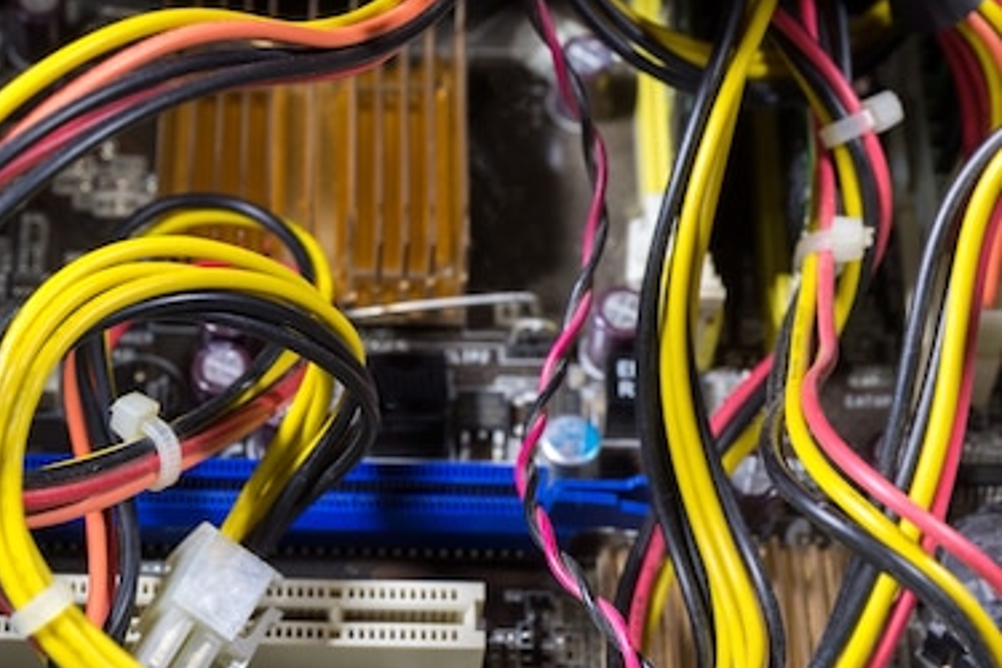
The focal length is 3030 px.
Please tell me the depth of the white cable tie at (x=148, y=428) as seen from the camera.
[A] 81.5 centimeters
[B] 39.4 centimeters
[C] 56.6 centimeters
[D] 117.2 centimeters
[B] 39.4 centimeters
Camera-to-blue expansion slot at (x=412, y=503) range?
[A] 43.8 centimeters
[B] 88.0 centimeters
[A] 43.8 centimeters
